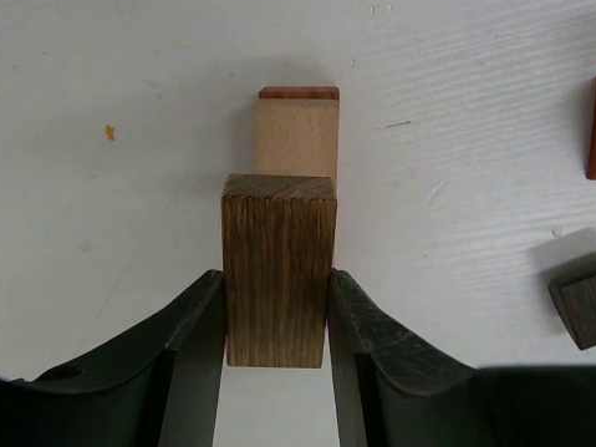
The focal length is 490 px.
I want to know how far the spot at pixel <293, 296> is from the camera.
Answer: 13.7 centimetres.
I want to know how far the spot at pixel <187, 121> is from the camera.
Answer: 19.8 centimetres.
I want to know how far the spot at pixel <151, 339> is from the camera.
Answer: 9.0 centimetres.
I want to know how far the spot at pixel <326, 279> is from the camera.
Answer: 13.4 centimetres.
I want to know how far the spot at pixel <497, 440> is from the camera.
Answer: 3.3 centimetres.
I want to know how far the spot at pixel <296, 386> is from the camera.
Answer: 24.8 centimetres.
